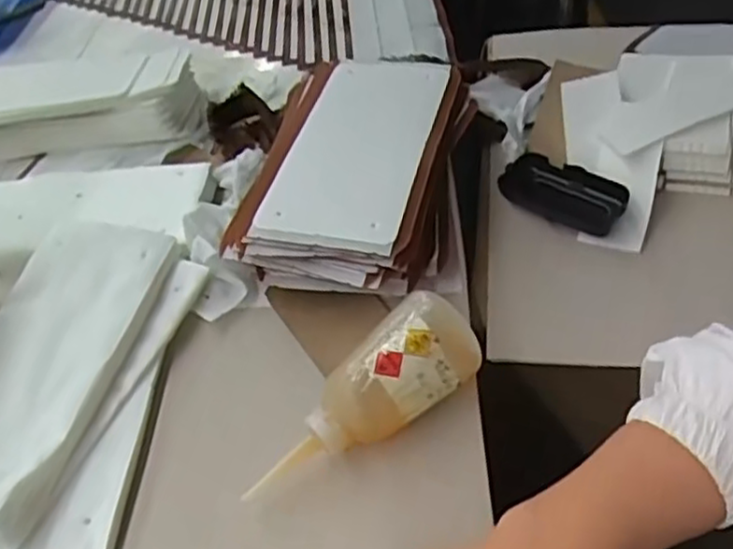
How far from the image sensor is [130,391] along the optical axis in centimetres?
50.0

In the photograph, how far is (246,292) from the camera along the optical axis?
560 mm

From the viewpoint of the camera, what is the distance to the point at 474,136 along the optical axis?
0.707 m

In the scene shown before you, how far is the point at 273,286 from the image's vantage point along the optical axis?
0.543 metres

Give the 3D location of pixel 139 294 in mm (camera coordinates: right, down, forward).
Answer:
(-168, 15, 527)

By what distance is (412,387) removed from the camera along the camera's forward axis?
17.38 inches

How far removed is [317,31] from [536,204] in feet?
1.257

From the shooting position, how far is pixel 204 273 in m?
0.558

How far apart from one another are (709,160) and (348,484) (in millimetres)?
419

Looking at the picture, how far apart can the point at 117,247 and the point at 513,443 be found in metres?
0.338

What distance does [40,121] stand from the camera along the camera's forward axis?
0.712 m

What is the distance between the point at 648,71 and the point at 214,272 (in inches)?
18.43

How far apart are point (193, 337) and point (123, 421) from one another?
8.3cm

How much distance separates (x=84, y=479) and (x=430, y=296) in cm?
25.1

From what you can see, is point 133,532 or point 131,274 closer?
point 133,532

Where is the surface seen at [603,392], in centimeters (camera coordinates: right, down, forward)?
(20.1, 10.0, 60.2)

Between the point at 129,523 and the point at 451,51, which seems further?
the point at 451,51

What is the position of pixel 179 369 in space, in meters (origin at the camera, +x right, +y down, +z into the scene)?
(-0.138, 0.070, 0.522)

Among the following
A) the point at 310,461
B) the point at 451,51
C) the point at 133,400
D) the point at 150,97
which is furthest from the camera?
the point at 451,51

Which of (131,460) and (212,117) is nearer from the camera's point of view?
(131,460)

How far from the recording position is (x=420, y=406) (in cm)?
44.8

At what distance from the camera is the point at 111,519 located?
44.1 centimetres

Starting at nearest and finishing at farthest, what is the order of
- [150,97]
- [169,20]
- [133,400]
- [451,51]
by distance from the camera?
[133,400]
[150,97]
[451,51]
[169,20]
